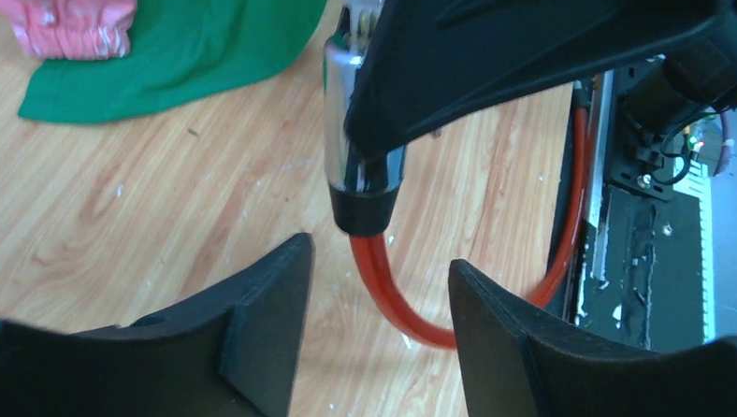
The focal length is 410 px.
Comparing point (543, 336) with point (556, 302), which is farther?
point (556, 302)

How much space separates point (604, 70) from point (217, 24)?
357 mm

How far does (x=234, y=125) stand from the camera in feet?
1.17

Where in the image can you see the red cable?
(383, 284)

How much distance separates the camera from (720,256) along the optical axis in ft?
1.25

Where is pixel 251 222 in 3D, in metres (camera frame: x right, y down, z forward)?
(-0.094, 0.012, 0.324)

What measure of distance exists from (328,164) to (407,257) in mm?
229

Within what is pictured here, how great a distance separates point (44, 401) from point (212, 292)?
0.195 feet

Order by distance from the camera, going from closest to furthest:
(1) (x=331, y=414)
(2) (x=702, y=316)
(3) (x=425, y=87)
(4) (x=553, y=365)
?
(4) (x=553, y=365) → (3) (x=425, y=87) → (1) (x=331, y=414) → (2) (x=702, y=316)

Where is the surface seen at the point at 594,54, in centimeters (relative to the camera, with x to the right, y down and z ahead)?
(4.8, -3.3, 8.4)

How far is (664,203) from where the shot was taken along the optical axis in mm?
395

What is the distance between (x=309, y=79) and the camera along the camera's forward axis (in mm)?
389

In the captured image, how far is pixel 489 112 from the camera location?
40.9 cm

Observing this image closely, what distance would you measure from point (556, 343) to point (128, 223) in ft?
1.05

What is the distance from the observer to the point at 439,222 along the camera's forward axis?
351mm

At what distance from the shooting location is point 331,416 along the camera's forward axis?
278 mm

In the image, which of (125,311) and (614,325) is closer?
(125,311)

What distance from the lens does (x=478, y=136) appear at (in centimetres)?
39.5
